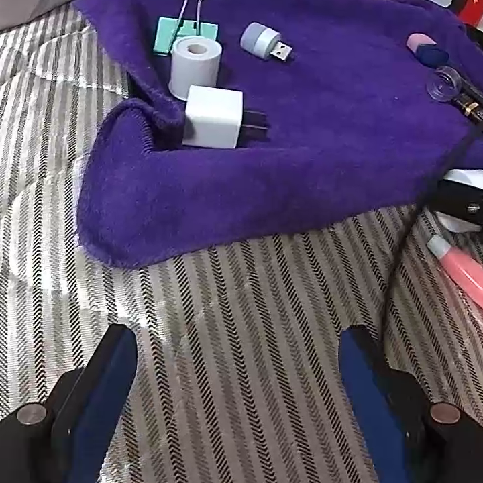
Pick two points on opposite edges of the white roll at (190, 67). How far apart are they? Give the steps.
Physical size ≈ 2.8 cm
Endpoints: (170, 64), (218, 72)
Apparent size = √((218 - 170)² + (72 - 64)²) = 49 px
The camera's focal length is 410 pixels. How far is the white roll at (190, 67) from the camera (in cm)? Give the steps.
Distance = focal length × physical size / apparent size = 410 × 2.8 / 49 = 23.4 cm
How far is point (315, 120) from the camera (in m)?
0.248
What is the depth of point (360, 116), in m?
0.260
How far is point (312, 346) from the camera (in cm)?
16.6
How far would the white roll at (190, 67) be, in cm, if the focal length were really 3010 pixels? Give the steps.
Distance = focal length × physical size / apparent size = 3010 × 2.8 / 49 = 172.0 cm
